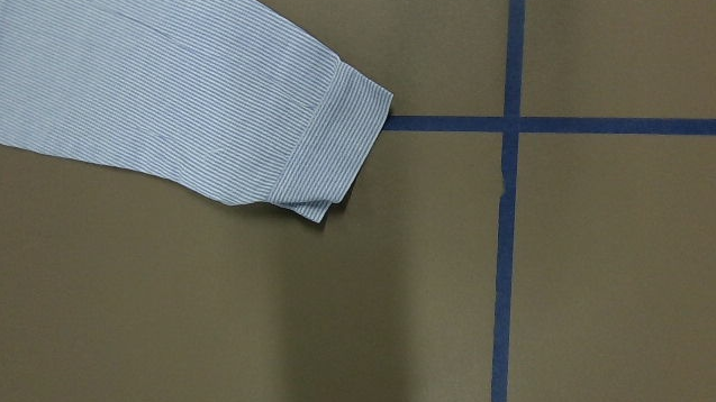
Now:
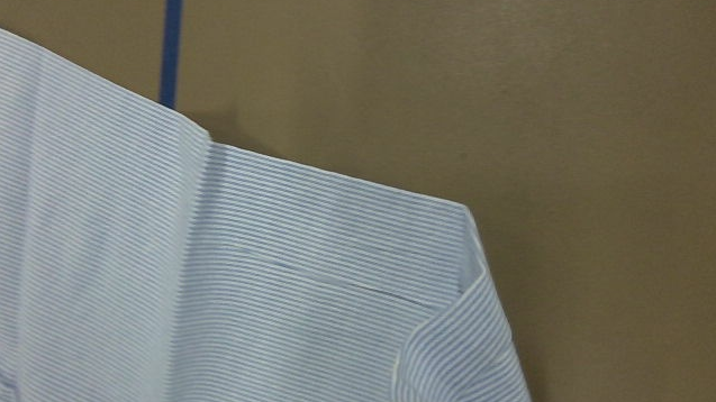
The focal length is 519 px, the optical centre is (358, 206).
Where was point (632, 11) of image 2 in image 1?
out of view
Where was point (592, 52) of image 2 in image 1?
out of view
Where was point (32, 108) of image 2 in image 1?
out of view
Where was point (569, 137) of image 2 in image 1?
out of view
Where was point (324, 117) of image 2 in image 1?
out of view
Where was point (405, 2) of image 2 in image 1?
out of view
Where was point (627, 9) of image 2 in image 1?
out of view
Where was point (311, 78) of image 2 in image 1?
out of view
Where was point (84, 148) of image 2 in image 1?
out of view
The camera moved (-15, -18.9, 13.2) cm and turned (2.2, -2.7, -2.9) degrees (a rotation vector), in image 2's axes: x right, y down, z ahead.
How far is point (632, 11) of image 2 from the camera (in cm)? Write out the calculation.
Match in image 1: out of view, so can't triangulate
Depth ~ 23.0 cm
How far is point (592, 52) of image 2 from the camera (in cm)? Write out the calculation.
Match in image 1: out of view, so can't triangulate
Depth ~ 23.3 cm
